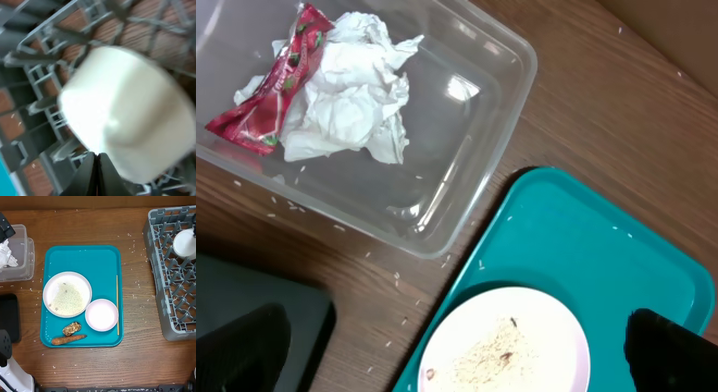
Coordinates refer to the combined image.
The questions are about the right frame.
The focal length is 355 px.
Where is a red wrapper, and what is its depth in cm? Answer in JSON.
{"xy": [273, 87], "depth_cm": 27.2}
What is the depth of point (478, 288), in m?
0.375
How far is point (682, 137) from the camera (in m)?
0.433
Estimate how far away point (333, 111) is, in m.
0.298
